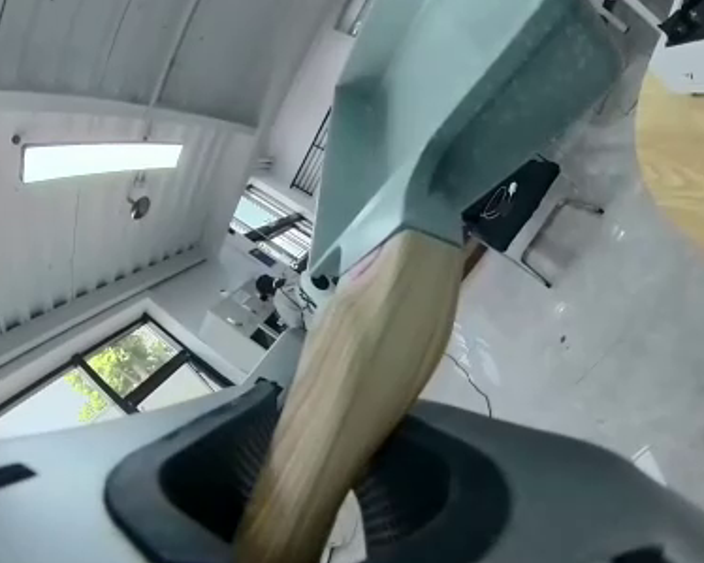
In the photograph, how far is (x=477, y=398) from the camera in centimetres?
154.0

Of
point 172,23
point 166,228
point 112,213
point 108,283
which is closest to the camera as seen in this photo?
point 172,23

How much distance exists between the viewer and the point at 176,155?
179.4 cm

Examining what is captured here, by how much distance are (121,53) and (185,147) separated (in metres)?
1.211

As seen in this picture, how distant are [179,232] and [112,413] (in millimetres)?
2174

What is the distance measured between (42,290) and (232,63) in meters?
2.698

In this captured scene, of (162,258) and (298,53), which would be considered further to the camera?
(162,258)

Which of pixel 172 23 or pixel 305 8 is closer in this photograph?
pixel 172 23

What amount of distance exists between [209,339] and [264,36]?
3.222 meters

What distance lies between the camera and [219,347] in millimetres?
2697

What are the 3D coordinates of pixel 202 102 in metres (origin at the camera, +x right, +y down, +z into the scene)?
(-1.357, -1.652, 2.095)

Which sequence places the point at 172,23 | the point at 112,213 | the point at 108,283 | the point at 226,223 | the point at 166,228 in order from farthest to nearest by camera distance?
the point at 226,223, the point at 166,228, the point at 108,283, the point at 112,213, the point at 172,23

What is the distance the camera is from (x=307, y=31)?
2.487 meters

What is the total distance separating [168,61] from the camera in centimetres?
143.3

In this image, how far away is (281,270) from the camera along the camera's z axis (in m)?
4.675

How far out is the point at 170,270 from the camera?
121.14 inches

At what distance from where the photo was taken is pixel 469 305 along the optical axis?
2.231m

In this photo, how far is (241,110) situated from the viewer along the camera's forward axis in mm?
2708

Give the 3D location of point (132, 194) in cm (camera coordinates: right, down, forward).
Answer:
(-194.4, -74.3, 201.1)

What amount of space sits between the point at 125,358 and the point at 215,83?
114.79 inches

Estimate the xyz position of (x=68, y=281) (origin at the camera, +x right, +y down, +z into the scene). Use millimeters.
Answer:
(-2454, 75, 1787)

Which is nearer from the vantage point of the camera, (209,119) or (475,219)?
(475,219)

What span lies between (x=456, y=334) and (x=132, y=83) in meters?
3.009
